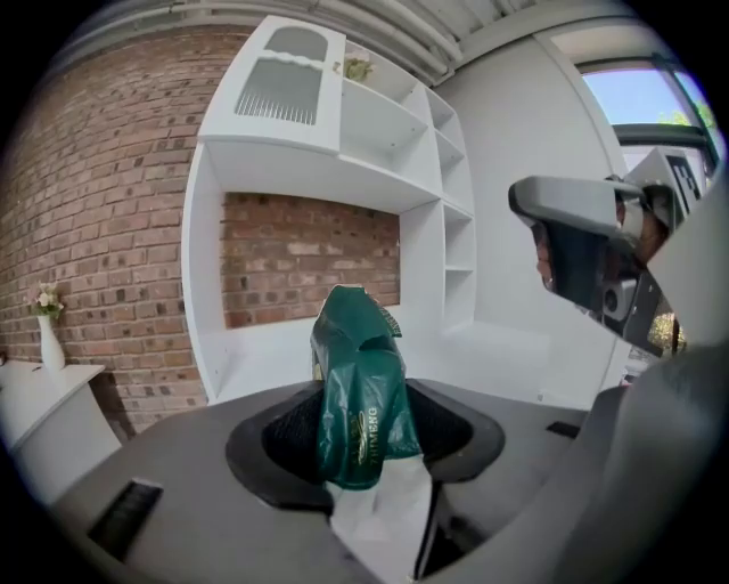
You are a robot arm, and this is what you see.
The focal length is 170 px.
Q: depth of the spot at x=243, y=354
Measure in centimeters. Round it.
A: 45 cm
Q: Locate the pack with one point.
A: x=359, y=394
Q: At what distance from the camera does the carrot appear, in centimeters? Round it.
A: I can't spot any carrot.
